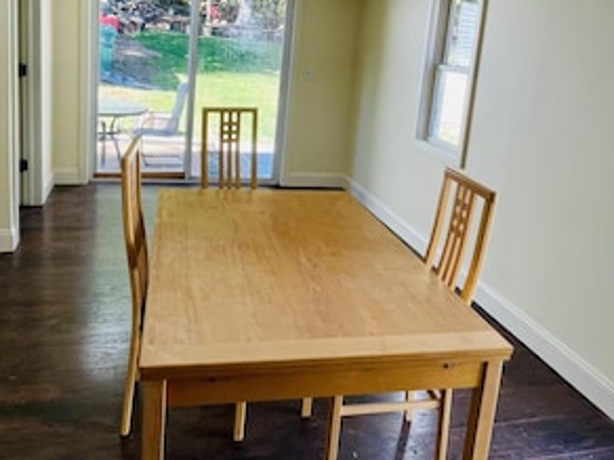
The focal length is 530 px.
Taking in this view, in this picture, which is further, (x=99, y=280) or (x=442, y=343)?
(x=99, y=280)

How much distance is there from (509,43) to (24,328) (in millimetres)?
3069

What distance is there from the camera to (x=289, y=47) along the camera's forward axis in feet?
16.6

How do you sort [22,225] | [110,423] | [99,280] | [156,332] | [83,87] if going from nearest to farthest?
[156,332]
[110,423]
[99,280]
[22,225]
[83,87]

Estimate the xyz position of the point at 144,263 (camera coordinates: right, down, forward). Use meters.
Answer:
(-0.62, 0.11, 2.06)

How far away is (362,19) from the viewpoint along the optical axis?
5.11m

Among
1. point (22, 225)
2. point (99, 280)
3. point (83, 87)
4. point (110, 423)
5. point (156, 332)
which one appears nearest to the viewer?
point (156, 332)

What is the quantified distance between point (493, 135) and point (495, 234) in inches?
23.4

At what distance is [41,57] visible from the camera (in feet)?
12.8

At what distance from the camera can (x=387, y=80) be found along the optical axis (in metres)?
4.64

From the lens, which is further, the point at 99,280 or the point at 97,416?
the point at 99,280

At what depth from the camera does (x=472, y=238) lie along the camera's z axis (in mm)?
3446

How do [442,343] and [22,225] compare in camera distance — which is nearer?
[442,343]

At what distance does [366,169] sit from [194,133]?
1.73 metres

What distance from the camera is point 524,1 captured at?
2.90m

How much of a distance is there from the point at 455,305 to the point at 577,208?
4.37ft

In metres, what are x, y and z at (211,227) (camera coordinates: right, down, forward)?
(-0.39, -0.03, 2.16)

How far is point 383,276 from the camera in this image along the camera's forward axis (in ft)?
6.11

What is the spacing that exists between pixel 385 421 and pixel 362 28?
392 centimetres

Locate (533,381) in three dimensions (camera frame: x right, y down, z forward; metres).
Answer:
(1.08, 0.69, 2.76)

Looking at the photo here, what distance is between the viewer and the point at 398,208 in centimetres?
452

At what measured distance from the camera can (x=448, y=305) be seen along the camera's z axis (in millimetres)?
1701

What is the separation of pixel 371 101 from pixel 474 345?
3832 mm
